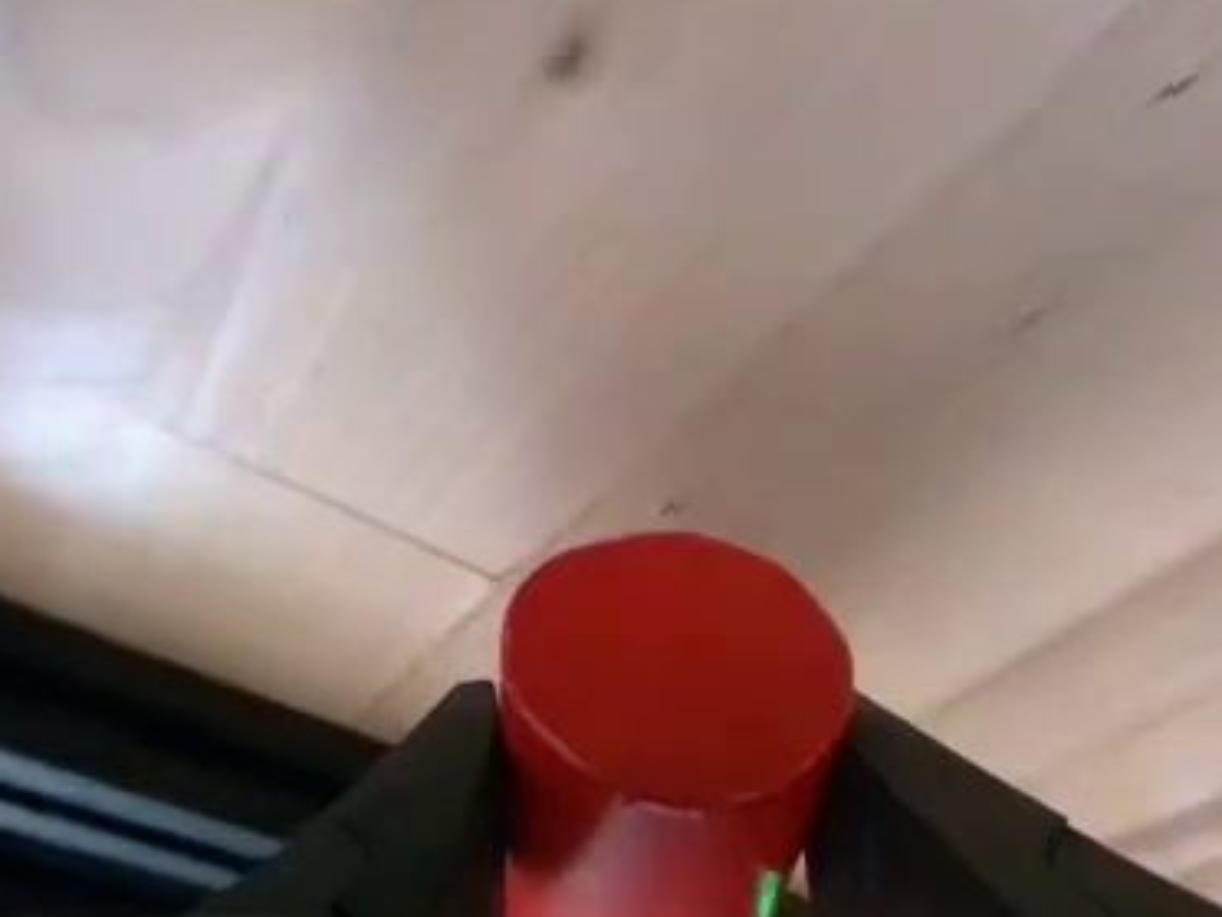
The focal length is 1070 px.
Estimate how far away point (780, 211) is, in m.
0.093
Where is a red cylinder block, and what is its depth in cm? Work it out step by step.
Pixel: (671, 724)
Endpoints: (514, 815), (816, 815)
Size in pixels = 816 - 514 = 302 px
Physical size ≈ 2.5 cm
Depth = focal length * physical size / size in pixels = 1070 * 2.5 / 302 = 8.9 cm
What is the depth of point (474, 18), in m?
0.081
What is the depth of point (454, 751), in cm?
8.8
